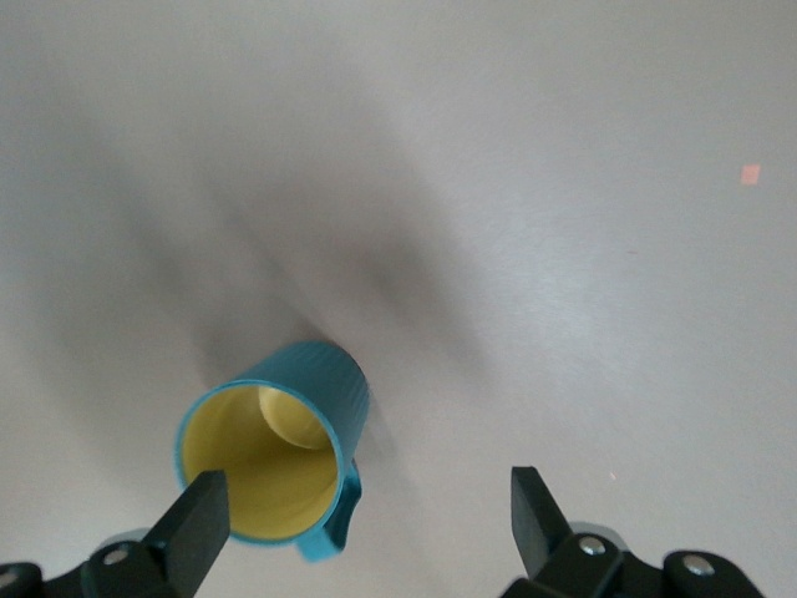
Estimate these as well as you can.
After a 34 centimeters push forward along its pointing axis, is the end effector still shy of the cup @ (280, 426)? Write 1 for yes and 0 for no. 0
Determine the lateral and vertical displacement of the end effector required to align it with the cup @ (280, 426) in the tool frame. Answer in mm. Left 66 millimeters, down 38 millimeters
